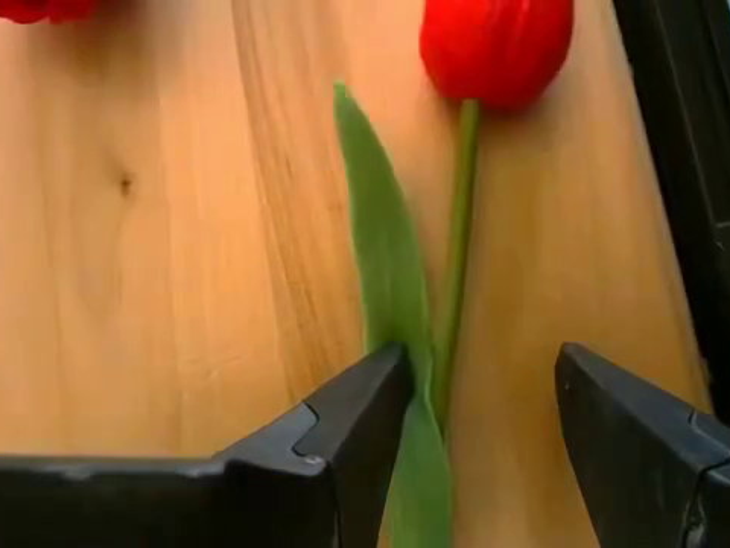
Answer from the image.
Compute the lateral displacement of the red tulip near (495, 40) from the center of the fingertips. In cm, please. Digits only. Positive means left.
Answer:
-0.4
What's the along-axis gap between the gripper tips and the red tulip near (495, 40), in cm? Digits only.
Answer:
1.1
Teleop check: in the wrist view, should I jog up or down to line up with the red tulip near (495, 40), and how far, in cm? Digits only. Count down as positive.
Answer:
-6.7
